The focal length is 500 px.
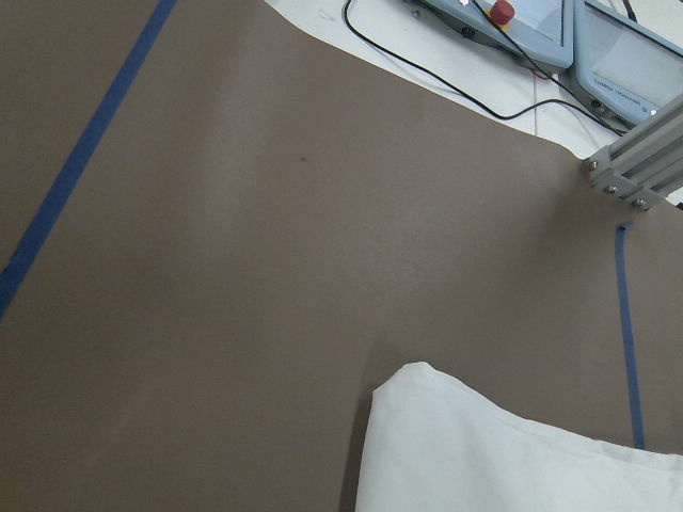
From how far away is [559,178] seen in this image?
42.5cm

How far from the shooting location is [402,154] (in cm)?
37.0

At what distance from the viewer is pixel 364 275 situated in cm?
31.3

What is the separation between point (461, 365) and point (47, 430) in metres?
0.226

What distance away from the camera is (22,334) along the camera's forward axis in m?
0.229

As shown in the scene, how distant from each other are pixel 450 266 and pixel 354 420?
12.9 centimetres

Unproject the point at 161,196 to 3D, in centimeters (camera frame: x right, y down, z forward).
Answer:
(-10.3, -3.5, 28.3)

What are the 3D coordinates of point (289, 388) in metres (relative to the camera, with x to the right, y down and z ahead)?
(-0.028, 0.070, 0.266)

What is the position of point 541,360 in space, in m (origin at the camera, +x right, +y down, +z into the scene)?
(0.136, 0.069, 0.338)

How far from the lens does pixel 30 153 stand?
10.44 inches

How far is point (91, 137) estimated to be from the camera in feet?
0.925

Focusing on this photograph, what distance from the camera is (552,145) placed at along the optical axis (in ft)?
1.435

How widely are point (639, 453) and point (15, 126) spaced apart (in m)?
0.437

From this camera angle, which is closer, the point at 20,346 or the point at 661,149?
the point at 20,346

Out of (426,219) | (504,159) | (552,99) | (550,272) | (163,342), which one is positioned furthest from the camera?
(552,99)

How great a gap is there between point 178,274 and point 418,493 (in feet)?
0.576

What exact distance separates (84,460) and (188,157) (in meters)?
0.173

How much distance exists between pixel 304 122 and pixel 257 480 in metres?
0.230

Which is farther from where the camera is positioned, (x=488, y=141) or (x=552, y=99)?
(x=552, y=99)

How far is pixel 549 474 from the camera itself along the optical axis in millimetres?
303

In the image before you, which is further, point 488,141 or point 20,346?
point 488,141

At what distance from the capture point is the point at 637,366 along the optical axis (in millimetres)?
370

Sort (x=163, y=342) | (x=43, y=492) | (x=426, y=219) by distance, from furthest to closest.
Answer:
(x=426, y=219) → (x=163, y=342) → (x=43, y=492)
